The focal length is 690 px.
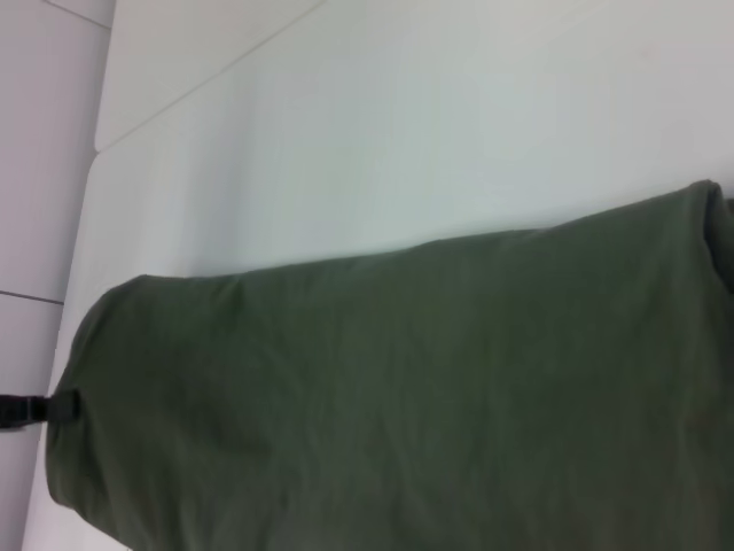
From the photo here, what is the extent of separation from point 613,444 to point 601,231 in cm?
9.2

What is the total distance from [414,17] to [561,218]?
0.196m

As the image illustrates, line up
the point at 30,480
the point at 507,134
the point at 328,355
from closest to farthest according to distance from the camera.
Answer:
the point at 507,134 < the point at 328,355 < the point at 30,480

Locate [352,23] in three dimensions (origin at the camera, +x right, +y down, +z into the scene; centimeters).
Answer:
(-1.6, -18.6, 51.2)

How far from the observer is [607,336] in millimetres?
295

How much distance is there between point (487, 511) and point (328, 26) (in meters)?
0.381

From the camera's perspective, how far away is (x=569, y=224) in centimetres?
32.5

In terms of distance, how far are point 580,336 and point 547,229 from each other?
60 mm

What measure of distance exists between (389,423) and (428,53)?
0.229 metres

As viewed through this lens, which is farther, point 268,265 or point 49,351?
point 49,351

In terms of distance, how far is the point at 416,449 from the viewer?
0.364m

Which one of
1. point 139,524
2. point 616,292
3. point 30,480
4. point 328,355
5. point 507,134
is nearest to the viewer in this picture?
point 616,292

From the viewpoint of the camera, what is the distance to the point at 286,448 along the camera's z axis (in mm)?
445

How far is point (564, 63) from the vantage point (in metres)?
0.354

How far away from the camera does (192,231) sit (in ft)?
2.141

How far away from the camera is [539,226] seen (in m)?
0.344

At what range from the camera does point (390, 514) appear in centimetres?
36.8

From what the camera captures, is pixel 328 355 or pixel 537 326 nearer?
pixel 537 326

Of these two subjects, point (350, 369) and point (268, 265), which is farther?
point (268, 265)

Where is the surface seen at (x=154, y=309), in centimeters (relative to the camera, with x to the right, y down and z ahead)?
(-17.8, 2.6, 56.3)

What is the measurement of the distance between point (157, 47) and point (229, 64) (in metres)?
0.219

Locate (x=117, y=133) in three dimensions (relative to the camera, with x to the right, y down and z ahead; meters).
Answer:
(-0.324, -0.181, 0.883)

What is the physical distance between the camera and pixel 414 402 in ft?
1.225
